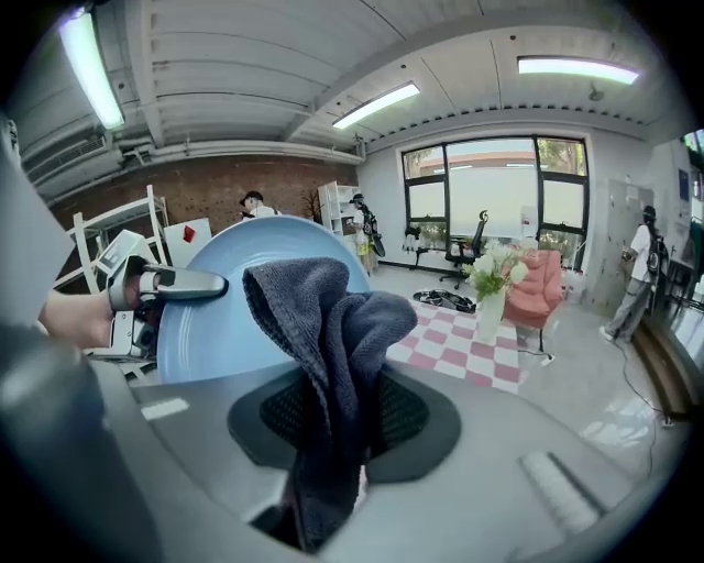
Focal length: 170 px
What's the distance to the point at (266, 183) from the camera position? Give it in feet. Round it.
8 ft
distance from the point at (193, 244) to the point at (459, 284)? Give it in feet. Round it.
13 ft
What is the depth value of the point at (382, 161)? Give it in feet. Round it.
11 ft
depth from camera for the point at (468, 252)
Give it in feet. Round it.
7 ft
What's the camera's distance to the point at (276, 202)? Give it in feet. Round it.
9 ft
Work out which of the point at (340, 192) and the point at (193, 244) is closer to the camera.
The point at (193, 244)
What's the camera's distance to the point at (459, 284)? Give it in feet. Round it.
8 ft
